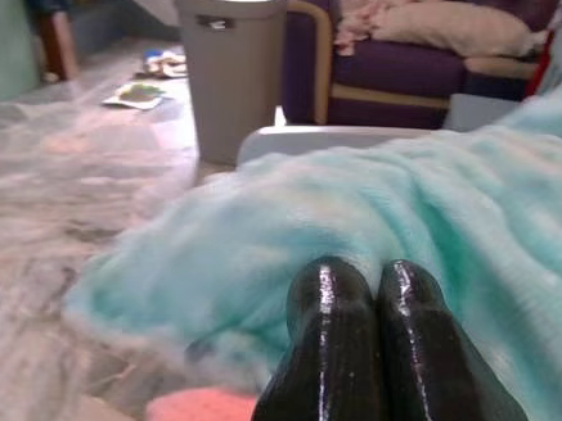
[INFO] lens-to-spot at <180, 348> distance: 12.0 centimetres
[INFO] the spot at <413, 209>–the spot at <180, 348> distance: 6.3 centimetres
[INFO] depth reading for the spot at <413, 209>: 12.4 centimetres
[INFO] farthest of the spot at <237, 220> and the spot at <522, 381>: the spot at <237, 220>
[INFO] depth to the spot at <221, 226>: 12.7 centimetres
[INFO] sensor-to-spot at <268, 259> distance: 11.3 centimetres
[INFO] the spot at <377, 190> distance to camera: 12.5 centimetres
